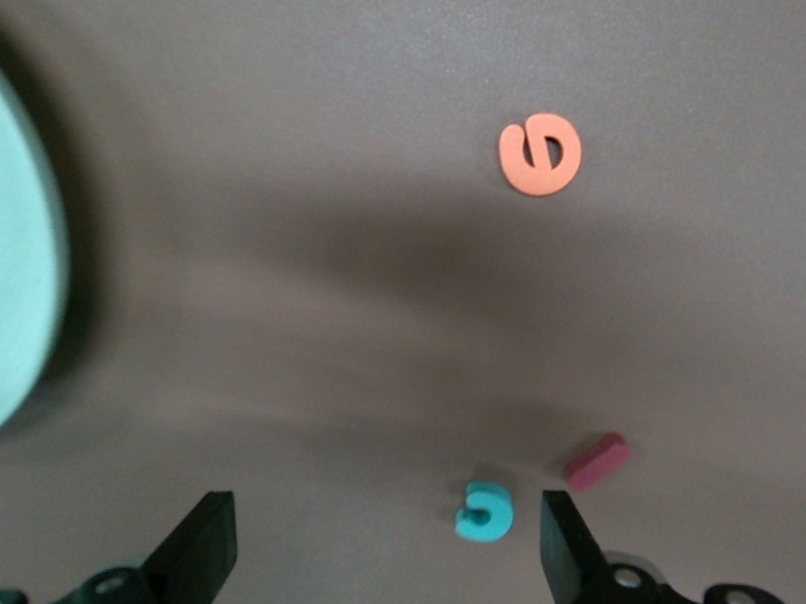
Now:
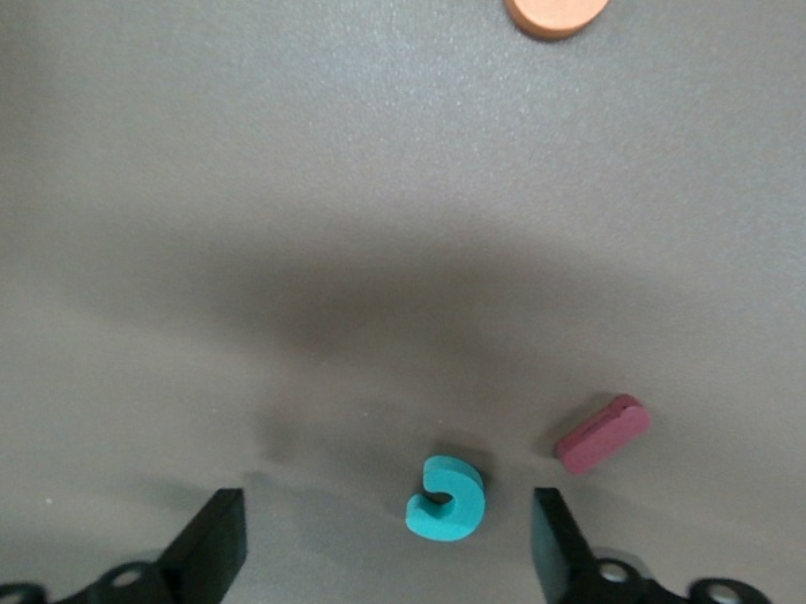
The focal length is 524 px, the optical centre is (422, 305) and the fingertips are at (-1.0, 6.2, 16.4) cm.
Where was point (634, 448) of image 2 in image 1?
[621, 473]
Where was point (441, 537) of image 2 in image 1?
[482, 538]
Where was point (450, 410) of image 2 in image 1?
[483, 448]
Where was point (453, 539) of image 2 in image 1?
[491, 540]
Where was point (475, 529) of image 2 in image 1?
[506, 532]
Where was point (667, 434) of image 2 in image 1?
[647, 463]
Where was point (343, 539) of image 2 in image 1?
[411, 540]
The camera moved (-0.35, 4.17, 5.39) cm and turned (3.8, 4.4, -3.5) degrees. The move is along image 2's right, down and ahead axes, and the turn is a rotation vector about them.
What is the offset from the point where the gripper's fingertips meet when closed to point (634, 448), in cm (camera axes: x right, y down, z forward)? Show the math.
Match in image 1: (621, 473)
Lens distortion: small
Without the rotation = (621, 473) rotated by (-3.8, -4.4, 3.5) degrees = (569, 518)
Shift in y = 518 - 448 = 70 px
Pixels from centre = 518 - 305 = 213 px
Depth = (focal length * move down - pixels from centre * move ahead) / shift = (524 * 4.17 - 213 * 5.39) / 70 = (2185.08 - 1148.07) / 70 = 1037.01 / 70 = 14.8 cm
Right of the camera = (x - centre x) * depth / focal length = (634 - 422) * 14.8 / 524 = 6.0 cm
Down from the camera = (y - centre y) * depth / focal length = (448 - 305) * 14.8 / 524 = 4.0 cm
Offset = (right, down, depth) - fingertips = (6.0, 4.0, 14.8) - (-1.0, 6.2, 16.4) = (7.0, -2.2, -1.6) cm
Between the fingers? no
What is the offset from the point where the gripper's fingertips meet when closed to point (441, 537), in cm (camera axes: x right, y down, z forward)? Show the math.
Match in image 1: (482, 538)
Lens distortion: small
Without the rotation = (482, 538) rotated by (-3.8, -4.4, 3.5) degrees = (427, 582)
Shift in y = 582 - 537 = 45 px
Pixels from centre = 582 - 305 = 277 px
Depth = (focal length * move down - pixels from centre * move ahead) / shift = (524 * 4.17 - 277 * 5.39) / 45 = (2185.08 - 1493.03) / 45 = 692.05 / 45 = 15.4 cm
Right of the camera = (x - centre x) * depth / focal length = (441 - 422) * 15.4 / 524 = 0.6 cm
Down from the camera = (y - centre y) * depth / focal length = (537 - 305) * 15.4 / 524 = 6.8 cm
Offset = (right, down, depth) - fingertips = (0.6, 6.8, 15.4) - (-1.0, 6.2, 16.4) = (1.6, 0.6, -1.0) cm
Between the fingers? yes
